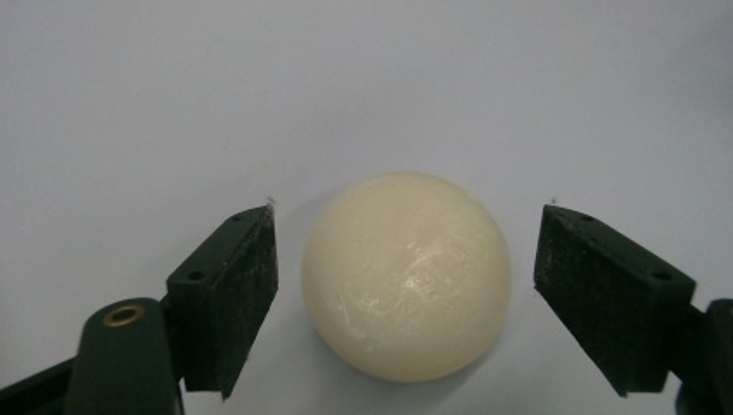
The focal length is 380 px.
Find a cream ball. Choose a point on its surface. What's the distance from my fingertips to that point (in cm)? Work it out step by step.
Where the fingertips would meet: at (400, 229), depth ≈ 11.2 cm
Cream ball: at (407, 277), depth ≈ 10.5 cm
Ahead = object depth - fingertip depth = 10.5 - 11.2 = -0.7 cm
Right of the fingertips ≈ 0.1 cm
Down from the fingertips ≈ 1.3 cm
Straight-line distance = √(ahead² + right² + down²) = √((-0.7)² + 0.1² + 1.3²) = 1.5 cm
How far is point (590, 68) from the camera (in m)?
0.198
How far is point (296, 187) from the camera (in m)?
0.163
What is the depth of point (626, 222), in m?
0.152
